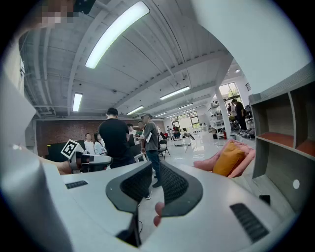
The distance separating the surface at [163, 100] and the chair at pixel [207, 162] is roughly 12.8 ft.
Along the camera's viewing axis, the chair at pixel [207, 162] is 3.0 ft out.
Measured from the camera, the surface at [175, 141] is 15.3 ft away.
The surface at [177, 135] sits 15.0 ft from the camera.
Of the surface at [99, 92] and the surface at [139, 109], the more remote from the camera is the surface at [139, 109].
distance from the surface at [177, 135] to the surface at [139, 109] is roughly 9.2 ft
